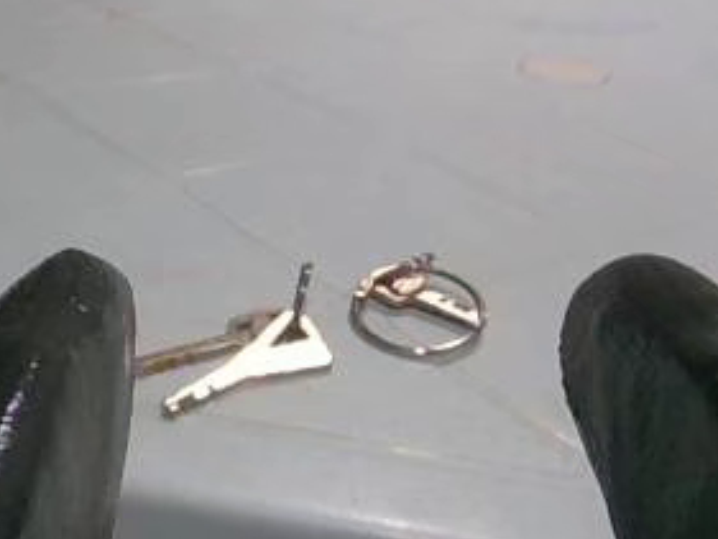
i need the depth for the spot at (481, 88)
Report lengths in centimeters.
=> 54.7cm
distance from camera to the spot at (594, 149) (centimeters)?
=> 48.3cm
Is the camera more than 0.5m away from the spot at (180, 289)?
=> nope
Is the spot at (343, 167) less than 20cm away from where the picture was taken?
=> nope
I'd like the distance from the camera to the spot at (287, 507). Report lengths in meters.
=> 0.249m
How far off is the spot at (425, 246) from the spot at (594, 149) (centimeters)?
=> 14.6cm
